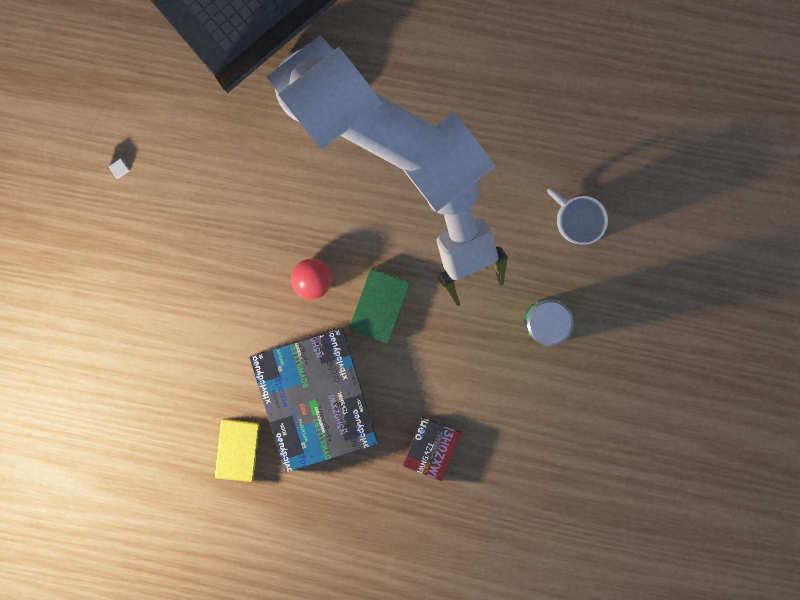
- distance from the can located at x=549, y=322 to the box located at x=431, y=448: 0.3 metres
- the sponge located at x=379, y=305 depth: 4.8 metres
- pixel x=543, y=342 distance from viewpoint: 4.7 metres
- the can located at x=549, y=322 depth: 4.7 metres
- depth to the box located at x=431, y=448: 4.8 metres
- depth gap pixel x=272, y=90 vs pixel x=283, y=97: 0.7 metres
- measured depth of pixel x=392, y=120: 4.2 metres
